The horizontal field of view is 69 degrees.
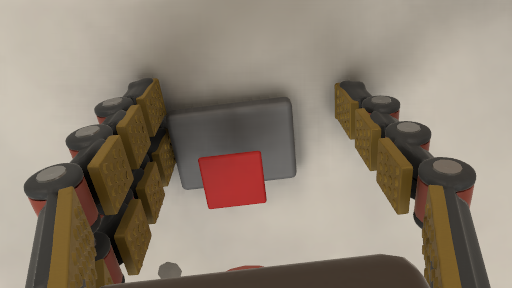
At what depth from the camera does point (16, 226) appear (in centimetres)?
21.1

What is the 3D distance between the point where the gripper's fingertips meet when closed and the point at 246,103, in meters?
0.01

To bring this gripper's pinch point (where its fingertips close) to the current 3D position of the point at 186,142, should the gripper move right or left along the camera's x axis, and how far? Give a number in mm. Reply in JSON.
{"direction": "left", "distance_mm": 32}

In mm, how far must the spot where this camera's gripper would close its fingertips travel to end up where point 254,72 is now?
26

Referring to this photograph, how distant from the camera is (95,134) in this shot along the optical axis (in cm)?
12.2

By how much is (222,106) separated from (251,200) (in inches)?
1.83

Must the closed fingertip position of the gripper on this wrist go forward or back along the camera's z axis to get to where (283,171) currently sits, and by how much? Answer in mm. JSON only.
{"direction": "forward", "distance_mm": 21}

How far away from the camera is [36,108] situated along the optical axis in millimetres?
179

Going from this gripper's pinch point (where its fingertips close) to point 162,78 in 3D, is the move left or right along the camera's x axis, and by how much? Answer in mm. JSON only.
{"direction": "left", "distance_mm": 42}

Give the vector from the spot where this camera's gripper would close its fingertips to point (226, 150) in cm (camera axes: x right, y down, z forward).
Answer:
(-1.3, 1.2, 1.4)

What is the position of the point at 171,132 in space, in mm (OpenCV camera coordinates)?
(-40, -5, 177)

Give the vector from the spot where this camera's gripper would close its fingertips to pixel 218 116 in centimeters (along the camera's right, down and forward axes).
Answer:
(-1.6, -0.4, 0.5)

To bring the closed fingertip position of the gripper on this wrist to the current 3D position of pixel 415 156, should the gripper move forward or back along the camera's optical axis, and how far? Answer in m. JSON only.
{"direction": "back", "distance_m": 0.052}

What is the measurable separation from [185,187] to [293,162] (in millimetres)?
57

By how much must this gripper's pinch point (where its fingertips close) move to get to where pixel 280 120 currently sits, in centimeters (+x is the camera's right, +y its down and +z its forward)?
(1.3, -0.3, 0.7)

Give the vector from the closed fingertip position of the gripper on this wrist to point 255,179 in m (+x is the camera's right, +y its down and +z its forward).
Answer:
(0.001, 0.023, -0.012)

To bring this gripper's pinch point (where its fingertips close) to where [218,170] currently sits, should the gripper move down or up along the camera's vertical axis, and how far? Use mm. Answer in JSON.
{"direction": "down", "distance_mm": 19}

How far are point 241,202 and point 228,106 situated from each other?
0.149 feet

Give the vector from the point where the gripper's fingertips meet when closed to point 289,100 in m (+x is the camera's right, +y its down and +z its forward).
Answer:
(0.017, -0.012, 0.007)

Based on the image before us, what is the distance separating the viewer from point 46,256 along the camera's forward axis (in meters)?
0.07
